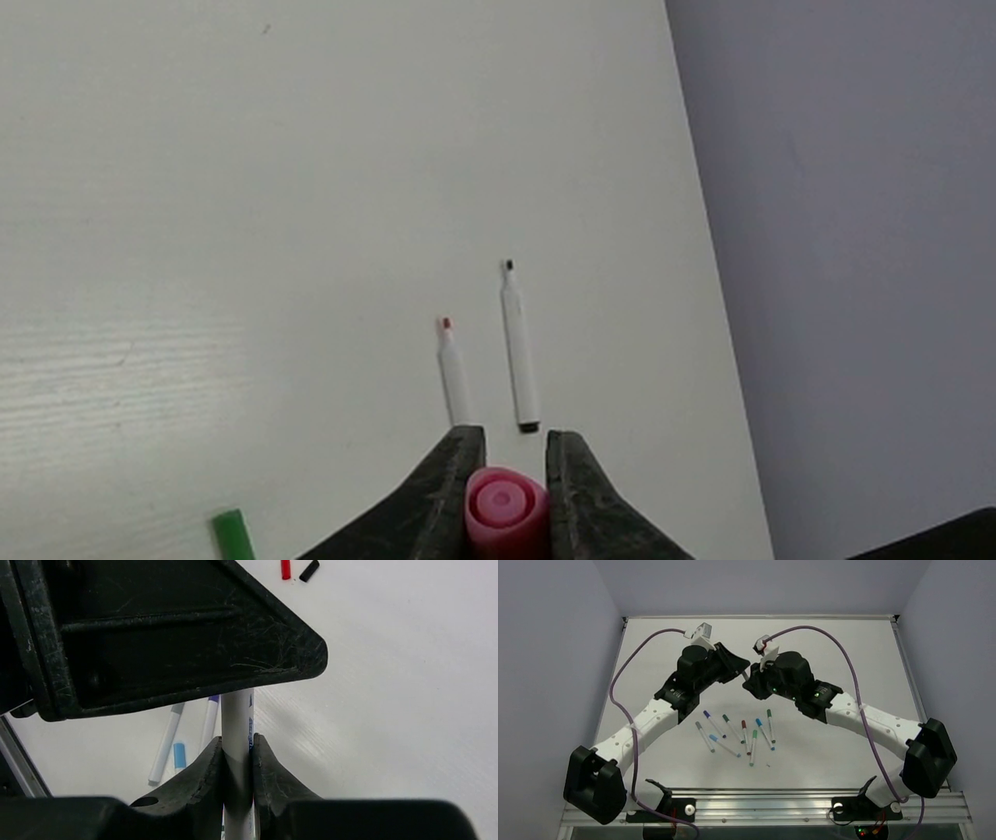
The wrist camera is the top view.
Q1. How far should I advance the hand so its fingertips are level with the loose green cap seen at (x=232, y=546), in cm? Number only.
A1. 7.4

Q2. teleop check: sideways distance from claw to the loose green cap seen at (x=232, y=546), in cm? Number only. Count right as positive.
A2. -13.0

